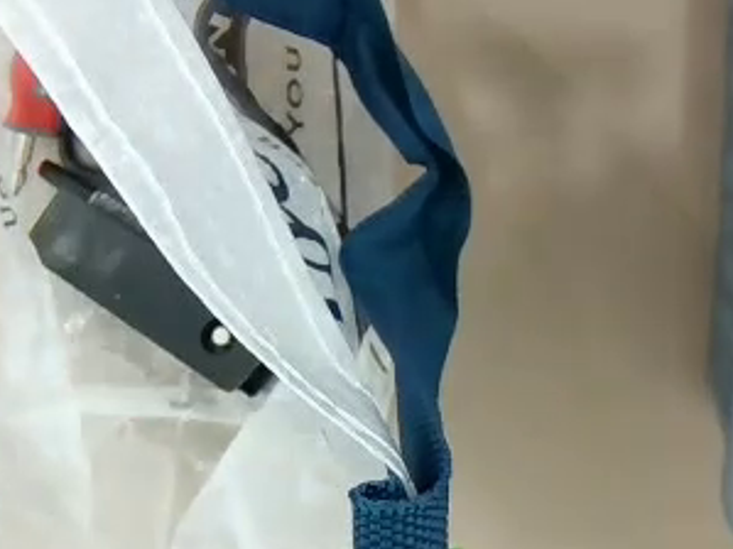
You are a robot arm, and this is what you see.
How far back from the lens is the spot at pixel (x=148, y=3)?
about 9.6 cm
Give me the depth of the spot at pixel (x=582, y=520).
about 35.6 cm
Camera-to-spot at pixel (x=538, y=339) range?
about 35.4 cm
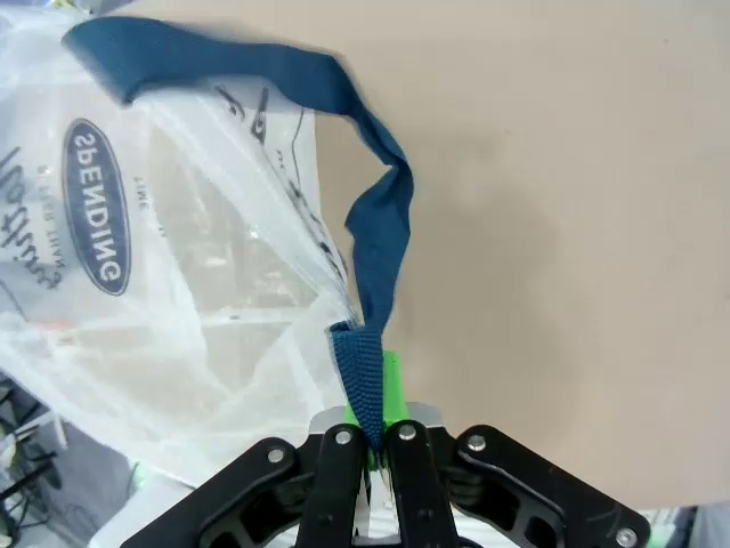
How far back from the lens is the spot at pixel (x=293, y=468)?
about 9.2 cm
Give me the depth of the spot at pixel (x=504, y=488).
about 8.4 cm
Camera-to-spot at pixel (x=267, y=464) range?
about 9.2 cm
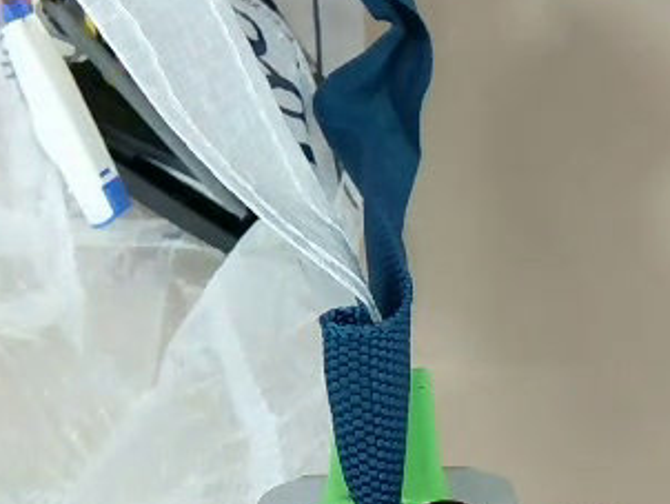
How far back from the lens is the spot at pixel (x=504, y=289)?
about 36.5 cm
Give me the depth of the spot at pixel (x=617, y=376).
about 36.3 cm
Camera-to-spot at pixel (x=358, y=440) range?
about 11.4 cm
